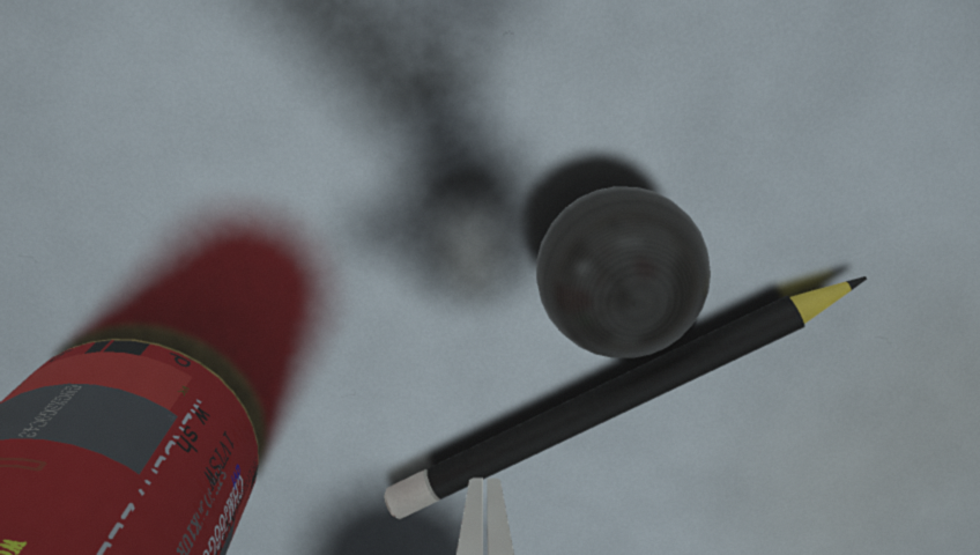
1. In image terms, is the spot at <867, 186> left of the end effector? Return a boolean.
False
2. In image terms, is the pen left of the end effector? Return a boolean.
False
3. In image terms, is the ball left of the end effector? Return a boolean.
False
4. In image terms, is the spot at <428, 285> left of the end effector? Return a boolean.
True
